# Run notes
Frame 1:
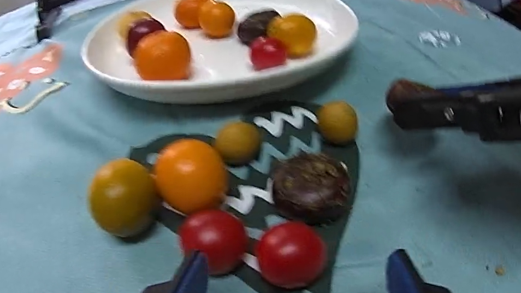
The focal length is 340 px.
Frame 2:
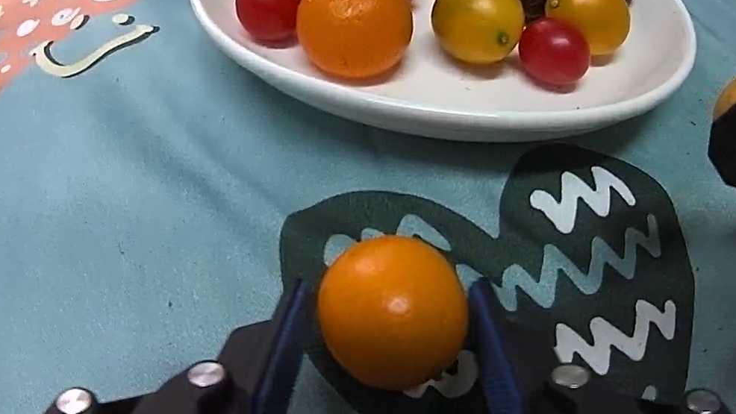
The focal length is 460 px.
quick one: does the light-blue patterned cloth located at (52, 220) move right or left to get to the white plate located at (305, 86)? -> right
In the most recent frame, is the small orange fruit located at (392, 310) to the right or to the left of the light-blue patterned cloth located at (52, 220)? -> right
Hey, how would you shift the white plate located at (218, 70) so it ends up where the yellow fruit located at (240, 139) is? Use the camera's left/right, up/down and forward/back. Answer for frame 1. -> right by 1.2 inches, down by 2.5 inches, back by 2.8 inches
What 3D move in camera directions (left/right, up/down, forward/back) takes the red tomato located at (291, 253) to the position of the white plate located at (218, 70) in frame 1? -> left by 2.4 inches, up by 4.5 inches, forward by 5.0 inches
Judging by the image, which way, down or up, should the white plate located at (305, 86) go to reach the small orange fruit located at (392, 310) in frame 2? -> down
